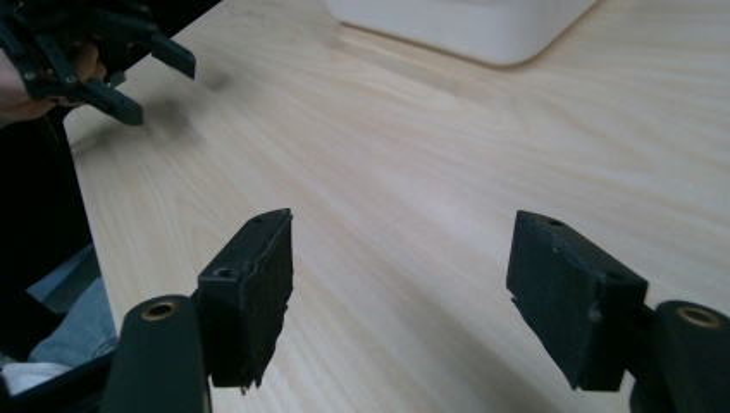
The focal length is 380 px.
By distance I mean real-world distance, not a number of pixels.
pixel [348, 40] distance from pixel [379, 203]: 8 in
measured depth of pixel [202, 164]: 12 in
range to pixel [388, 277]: 7 in
